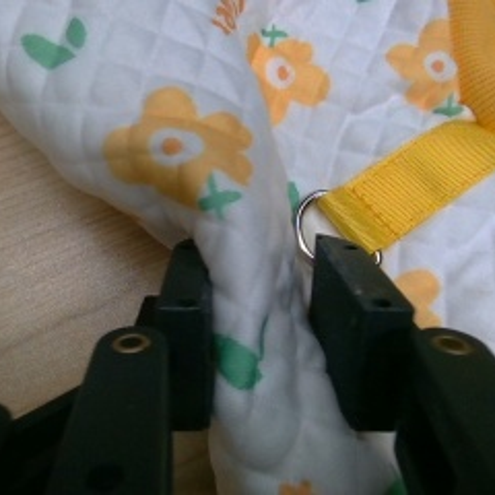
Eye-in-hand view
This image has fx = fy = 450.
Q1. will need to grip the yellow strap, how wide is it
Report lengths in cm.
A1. 2 cm

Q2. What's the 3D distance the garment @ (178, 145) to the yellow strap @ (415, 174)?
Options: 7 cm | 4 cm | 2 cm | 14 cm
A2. 7 cm

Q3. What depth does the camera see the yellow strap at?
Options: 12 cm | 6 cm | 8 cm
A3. 12 cm

